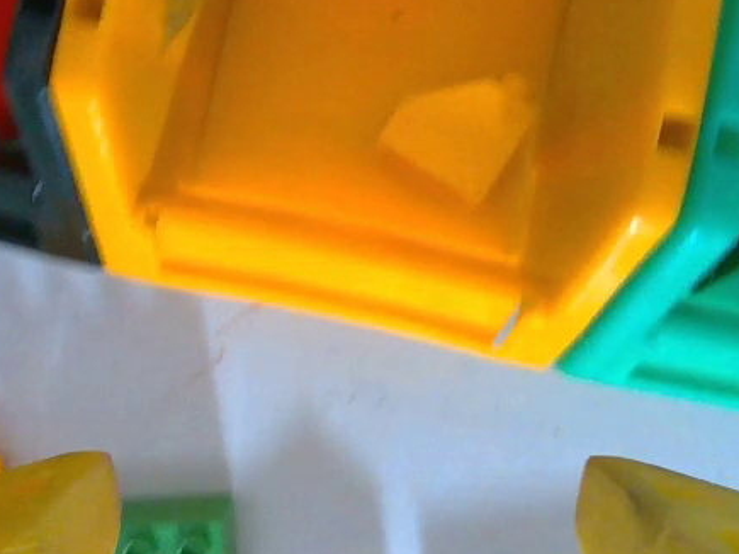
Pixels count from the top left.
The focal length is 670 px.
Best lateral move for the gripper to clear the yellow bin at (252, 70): right.
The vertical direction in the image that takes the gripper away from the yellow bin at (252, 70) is down.
